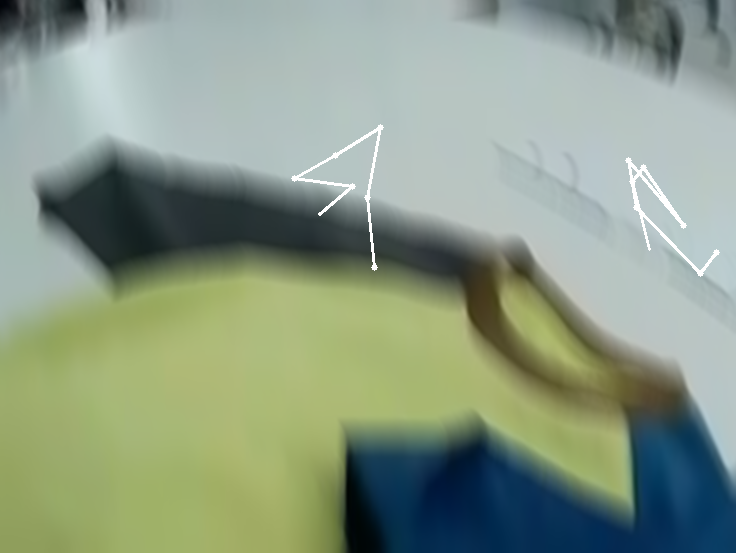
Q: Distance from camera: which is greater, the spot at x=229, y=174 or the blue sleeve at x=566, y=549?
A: spot at x=229, y=174
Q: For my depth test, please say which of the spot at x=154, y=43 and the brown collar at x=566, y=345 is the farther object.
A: spot at x=154, y=43
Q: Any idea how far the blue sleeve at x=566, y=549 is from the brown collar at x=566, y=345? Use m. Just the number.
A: 0.115
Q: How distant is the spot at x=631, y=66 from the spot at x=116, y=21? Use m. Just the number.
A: 1.356
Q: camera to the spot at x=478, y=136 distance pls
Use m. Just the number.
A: 0.486
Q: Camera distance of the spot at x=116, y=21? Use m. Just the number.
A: 1.318
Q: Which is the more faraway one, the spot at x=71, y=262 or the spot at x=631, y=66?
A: spot at x=631, y=66
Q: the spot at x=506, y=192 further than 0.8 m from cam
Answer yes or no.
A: No.
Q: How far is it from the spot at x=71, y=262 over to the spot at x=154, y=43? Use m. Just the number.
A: 0.781
